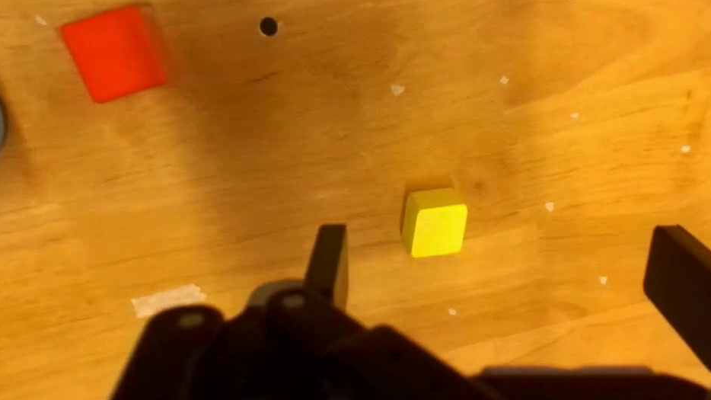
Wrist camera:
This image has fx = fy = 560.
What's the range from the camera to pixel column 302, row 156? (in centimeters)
33.4

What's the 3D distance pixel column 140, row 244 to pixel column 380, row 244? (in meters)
0.143

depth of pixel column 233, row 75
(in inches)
12.5

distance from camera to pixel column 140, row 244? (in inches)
13.5

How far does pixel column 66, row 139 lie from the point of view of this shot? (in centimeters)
32.3

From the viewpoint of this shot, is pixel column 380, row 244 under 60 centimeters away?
yep

